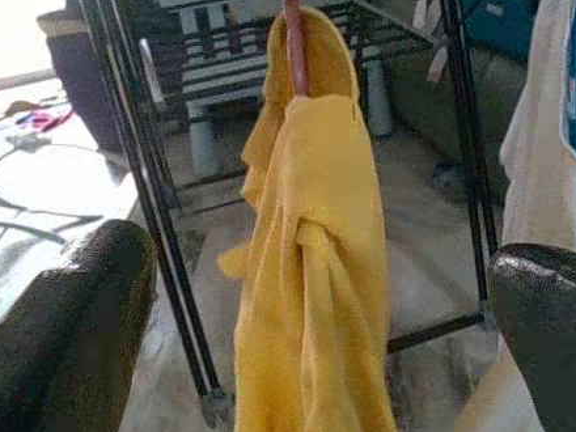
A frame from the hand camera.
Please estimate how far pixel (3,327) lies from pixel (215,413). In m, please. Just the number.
0.884
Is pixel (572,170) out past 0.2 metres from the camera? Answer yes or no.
Yes.
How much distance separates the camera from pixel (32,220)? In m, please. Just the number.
1.386
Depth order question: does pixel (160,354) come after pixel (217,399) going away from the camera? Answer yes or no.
Yes.
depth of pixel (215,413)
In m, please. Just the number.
0.885
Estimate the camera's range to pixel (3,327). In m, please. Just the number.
0.065
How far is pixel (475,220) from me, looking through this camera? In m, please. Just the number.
0.946
